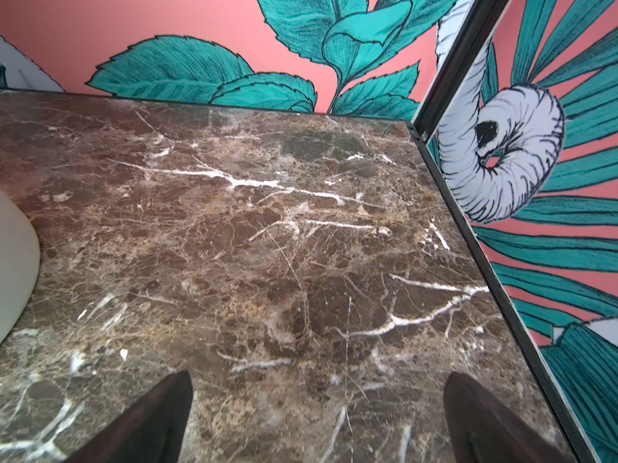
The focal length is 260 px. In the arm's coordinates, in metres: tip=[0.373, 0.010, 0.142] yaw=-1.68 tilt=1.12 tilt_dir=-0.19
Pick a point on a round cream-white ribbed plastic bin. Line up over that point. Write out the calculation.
Round cream-white ribbed plastic bin: pixel (8, 267)
Spot straight below the gripper: (286, 420)
Gap right in the image ~ -0.214 m
Gap up in the image ~ 0.087 m
Image right, in the arm's axes = (cos(yaw), sin(yaw)) = (cos(-1.68), sin(-1.68)) = (-0.109, -0.994)
Image up, in the arm's axes = (-sin(yaw), cos(yaw)) = (0.994, -0.109)
Move = gap right * image right + gap up * image up = -0.214 * (-0.109, -0.994) + 0.087 * (0.994, -0.109) = (0.110, 0.203) m
Goal = tip + move = (0.373, 0.010) + (0.110, 0.203) = (0.483, 0.213) m
Length of the move = sqrt(0.110**2 + 0.203**2) = 0.231 m
Already lined up (within 0.02 m)? 0.231 >= 0.02, so no
